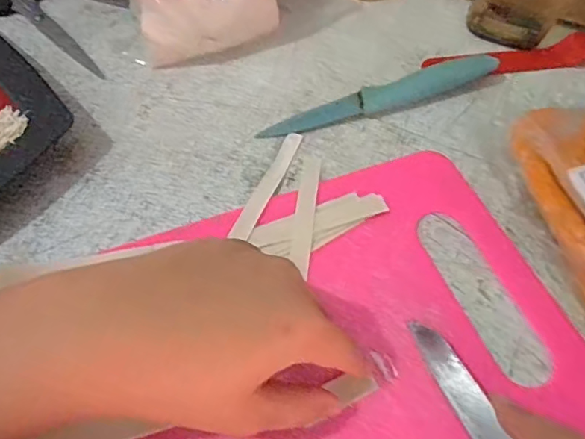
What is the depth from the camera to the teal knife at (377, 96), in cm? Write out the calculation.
Edge pixels: (256, 137), (498, 60)
True span across the view ~ 17.7 cm
Span in the image = sqrt((498 - 256)**2 + (137 - 60)**2) = 254 px
Focal length ~ 520 px
Depth = focal length * true span / span in the image = 520 * 17.7 / 254 = 36.2 cm
